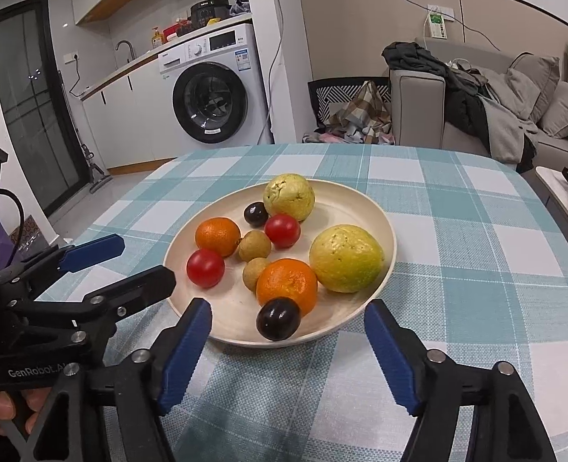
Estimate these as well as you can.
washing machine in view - Yep.
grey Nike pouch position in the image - Not in this picture.
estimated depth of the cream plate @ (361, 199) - 25 centimetres.
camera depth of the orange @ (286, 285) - 16 centimetres.
